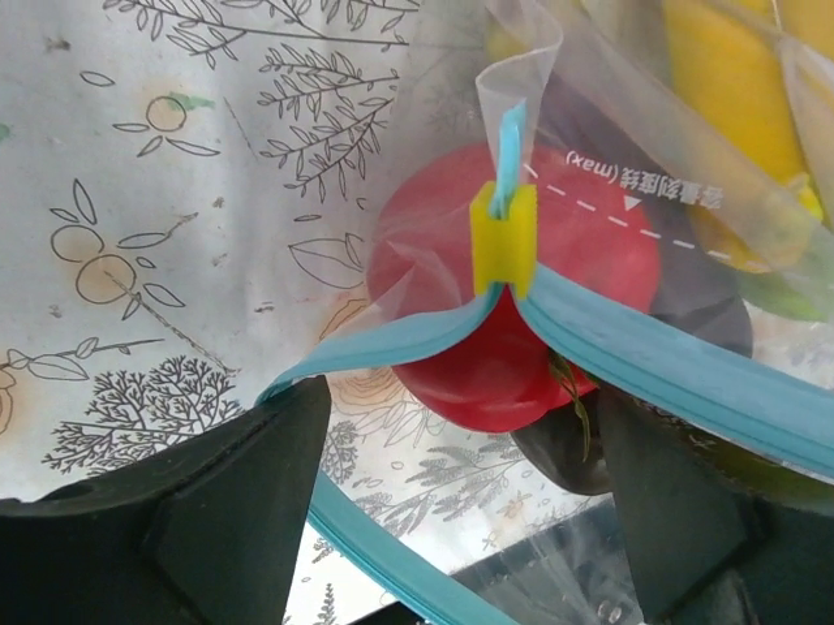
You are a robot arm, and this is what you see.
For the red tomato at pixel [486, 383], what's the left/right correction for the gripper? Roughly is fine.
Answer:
7 millimetres to the right.
